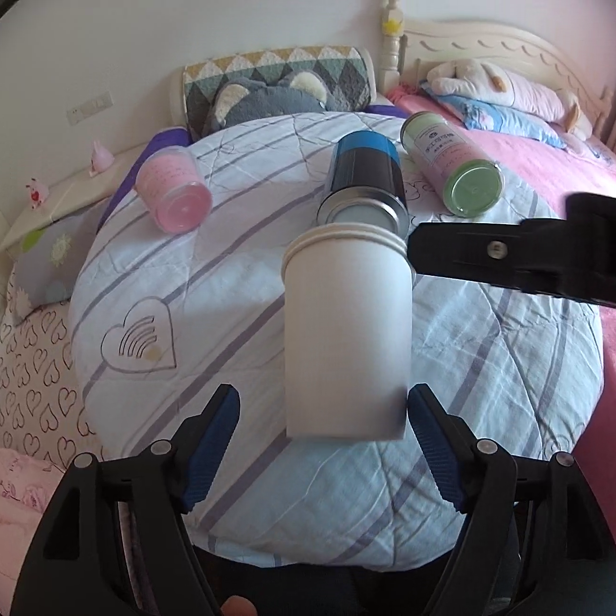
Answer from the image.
[request] Tap the white paper cup on its side nearest the soft toy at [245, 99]. Does it scoot left or right as the camera sees it?
[reply] right
[request] Counting items across the picture from one side, which side, right or left, should you count from for the white paper cup to be counted before the soft toy?
[reply] right
[request] If the cushion at [476, 114] were pushed directly away from the centre of the photo, which way would it move in the image, left or right?
[reply] right
[request] Should a planner that only sees the right half of the picture be able to grasp the pink jar?
[reply] no
[request] Is it true that the white paper cup is closer to the camera than the pink jar?
[reply] yes
[request] Using a heat-style depth colormap where near is light and far is dark, would the white paper cup or the pink jar be the darker patch? Answer the pink jar or the white paper cup.
[reply] the pink jar
